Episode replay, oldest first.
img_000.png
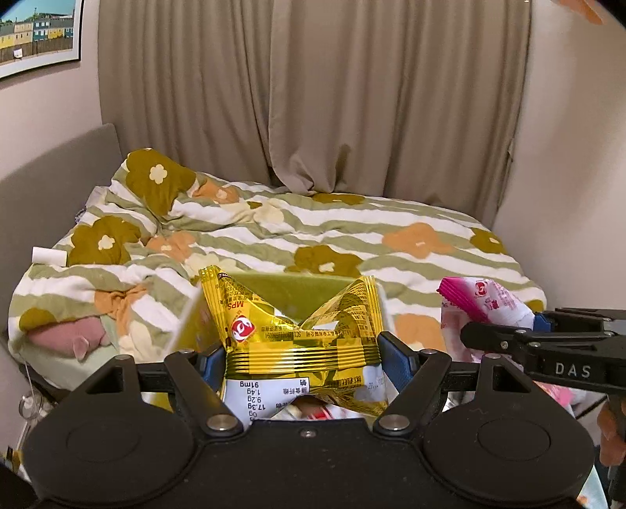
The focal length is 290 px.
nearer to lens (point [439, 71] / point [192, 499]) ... point [192, 499]
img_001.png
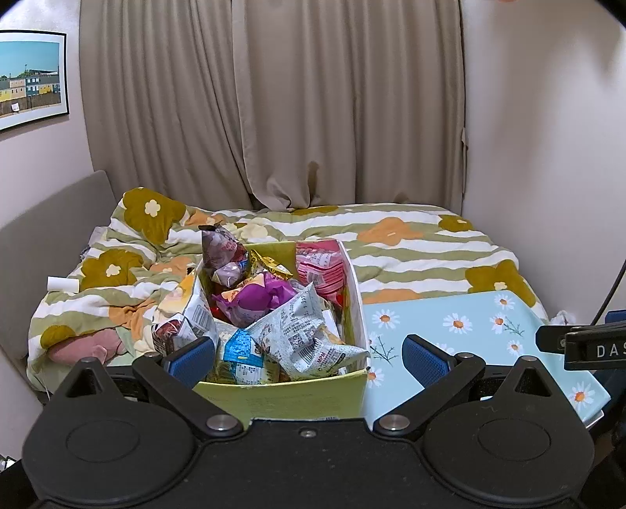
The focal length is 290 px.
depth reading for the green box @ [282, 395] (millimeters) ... 278
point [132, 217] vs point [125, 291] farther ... point [132, 217]
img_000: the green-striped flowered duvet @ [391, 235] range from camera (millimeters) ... 1040
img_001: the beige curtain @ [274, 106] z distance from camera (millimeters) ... 1226
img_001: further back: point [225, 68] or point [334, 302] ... point [225, 68]
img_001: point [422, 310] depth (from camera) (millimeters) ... 519
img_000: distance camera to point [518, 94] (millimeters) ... 914
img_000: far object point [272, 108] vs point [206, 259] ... point [272, 108]
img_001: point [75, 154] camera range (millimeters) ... 1093
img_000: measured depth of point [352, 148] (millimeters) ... 1174
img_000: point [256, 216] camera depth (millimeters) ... 1043
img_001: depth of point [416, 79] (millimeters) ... 1189
